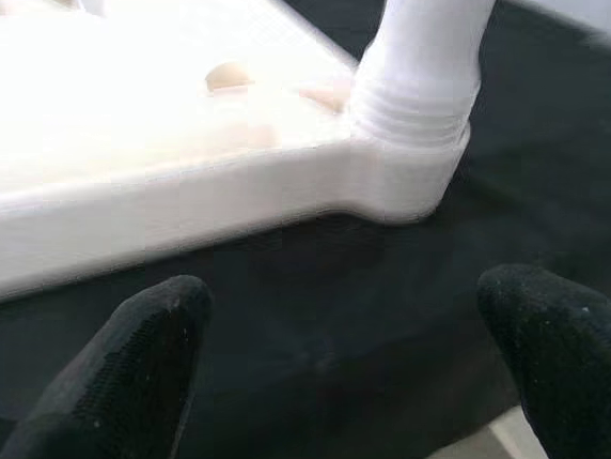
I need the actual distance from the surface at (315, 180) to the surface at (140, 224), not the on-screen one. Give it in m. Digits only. 0.068
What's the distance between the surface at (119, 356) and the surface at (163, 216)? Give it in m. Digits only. 0.095
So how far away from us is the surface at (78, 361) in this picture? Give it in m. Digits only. 0.067
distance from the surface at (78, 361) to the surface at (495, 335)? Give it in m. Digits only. 0.080
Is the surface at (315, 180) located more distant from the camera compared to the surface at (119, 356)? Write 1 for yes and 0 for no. 1
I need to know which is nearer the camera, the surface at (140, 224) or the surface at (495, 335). surface at (495, 335)
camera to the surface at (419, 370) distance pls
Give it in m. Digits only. 0.168
